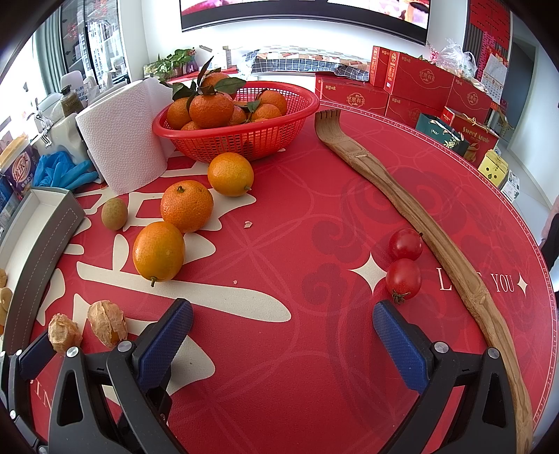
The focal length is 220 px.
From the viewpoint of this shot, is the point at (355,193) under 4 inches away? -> No
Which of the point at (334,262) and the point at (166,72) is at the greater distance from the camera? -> The point at (166,72)
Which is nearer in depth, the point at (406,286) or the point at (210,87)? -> The point at (406,286)
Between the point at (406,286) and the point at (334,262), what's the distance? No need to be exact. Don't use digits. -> Two inches
